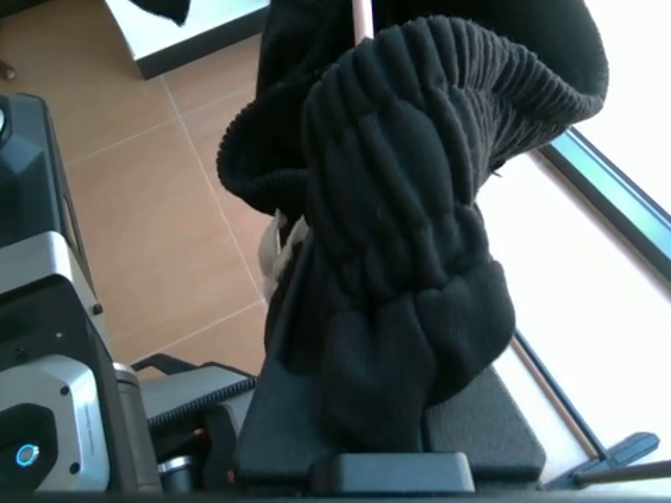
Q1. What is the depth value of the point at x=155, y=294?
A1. That's 50.4 in.

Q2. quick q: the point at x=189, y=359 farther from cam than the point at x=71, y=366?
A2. yes

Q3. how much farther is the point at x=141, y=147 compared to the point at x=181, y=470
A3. The point at x=141, y=147 is 28.5 in farther back.

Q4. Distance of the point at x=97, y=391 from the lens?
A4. The depth is 14.4 in.

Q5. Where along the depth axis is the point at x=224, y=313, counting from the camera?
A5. 48.7 in.

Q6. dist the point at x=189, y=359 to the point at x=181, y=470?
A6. Straight line: 14.2 in.

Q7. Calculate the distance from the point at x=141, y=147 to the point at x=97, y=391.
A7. The distance is about 54.8 in.

